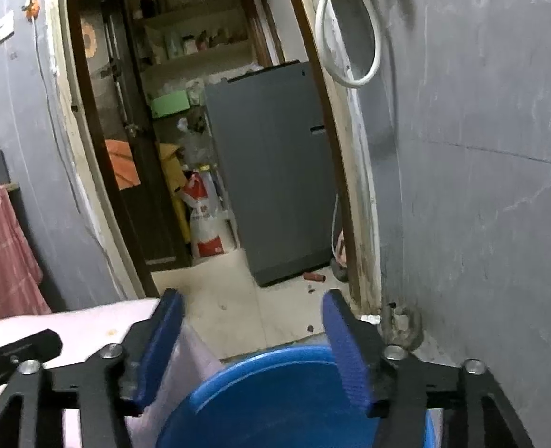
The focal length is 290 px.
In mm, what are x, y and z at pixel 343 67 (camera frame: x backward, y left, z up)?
(-669, -184, 403)

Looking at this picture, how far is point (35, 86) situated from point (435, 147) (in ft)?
3.378

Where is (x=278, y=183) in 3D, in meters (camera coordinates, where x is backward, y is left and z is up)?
(-1.111, -0.011, 0.156)

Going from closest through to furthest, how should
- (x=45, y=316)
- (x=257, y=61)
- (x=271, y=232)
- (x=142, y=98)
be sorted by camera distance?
(x=45, y=316), (x=271, y=232), (x=142, y=98), (x=257, y=61)

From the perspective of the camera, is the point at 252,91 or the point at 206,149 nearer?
the point at 252,91

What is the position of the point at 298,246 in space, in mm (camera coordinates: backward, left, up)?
(-1213, -94, -93)

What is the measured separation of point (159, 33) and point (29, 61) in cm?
139.1

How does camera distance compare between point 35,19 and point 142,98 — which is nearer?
point 35,19

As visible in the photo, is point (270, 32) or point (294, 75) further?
point (270, 32)

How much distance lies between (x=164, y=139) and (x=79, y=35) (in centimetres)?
99.2

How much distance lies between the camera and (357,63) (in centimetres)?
65.4

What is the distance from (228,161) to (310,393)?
0.872 meters

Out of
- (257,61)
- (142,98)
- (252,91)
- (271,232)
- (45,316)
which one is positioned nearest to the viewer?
(45,316)

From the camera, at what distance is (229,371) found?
30.9 cm

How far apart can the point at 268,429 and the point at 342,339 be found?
1.174 feet

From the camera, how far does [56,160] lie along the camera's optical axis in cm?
60.3

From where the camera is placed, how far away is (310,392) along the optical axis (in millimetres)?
323

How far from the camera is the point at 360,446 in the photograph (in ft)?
1.151

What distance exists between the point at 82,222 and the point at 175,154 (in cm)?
96.6

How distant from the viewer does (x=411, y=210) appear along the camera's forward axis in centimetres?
75.3

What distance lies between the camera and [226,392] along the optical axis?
300 mm

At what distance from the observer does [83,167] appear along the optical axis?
631mm

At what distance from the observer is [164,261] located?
62.59 inches
